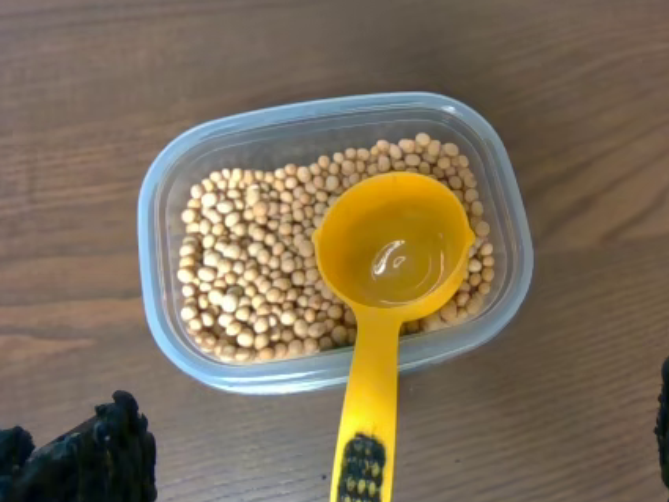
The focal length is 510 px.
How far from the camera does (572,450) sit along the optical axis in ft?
0.837

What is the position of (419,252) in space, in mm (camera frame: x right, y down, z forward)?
(39, 1, 228)

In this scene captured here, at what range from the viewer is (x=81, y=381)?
0.894 feet

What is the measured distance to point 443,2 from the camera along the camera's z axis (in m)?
0.331

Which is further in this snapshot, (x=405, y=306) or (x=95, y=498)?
(x=405, y=306)

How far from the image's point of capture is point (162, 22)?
32.9 cm

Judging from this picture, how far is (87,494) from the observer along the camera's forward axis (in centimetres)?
8.7

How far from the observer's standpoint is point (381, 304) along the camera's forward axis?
0.206 m

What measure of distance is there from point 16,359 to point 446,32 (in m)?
0.310

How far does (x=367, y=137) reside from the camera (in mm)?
245

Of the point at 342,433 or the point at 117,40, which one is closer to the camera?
the point at 342,433

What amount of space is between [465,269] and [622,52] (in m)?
0.224

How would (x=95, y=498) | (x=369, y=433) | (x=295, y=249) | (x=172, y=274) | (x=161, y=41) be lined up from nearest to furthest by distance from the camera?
(x=95, y=498) < (x=369, y=433) < (x=172, y=274) < (x=295, y=249) < (x=161, y=41)

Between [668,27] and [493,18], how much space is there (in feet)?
0.400

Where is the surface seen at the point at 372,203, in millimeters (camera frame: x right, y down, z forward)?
(18, -21, 231)

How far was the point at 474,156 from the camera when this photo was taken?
234mm

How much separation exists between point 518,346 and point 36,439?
0.250 m

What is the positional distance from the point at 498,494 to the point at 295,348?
0.133 meters

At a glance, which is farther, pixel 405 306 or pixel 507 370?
pixel 507 370

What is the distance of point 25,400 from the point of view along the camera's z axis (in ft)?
0.890

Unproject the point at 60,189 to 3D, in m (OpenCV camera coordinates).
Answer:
(-0.152, -0.034, 0.301)

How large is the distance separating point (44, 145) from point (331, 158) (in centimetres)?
17.3

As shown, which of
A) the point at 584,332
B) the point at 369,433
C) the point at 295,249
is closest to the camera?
the point at 369,433
